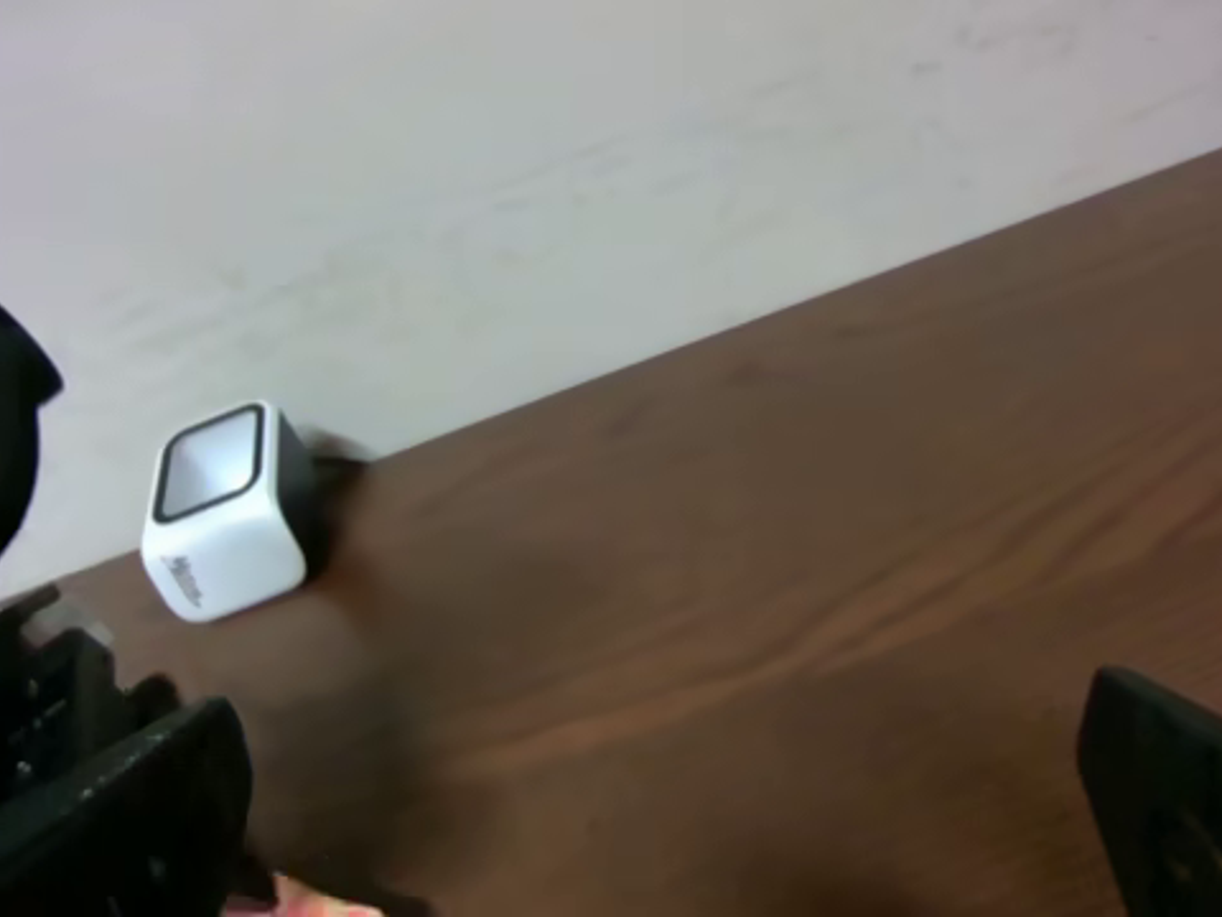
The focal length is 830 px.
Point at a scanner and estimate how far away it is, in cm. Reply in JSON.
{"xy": [225, 510], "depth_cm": 47.9}
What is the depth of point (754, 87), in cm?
53.2
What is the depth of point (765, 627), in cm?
34.0
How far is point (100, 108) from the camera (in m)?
0.502
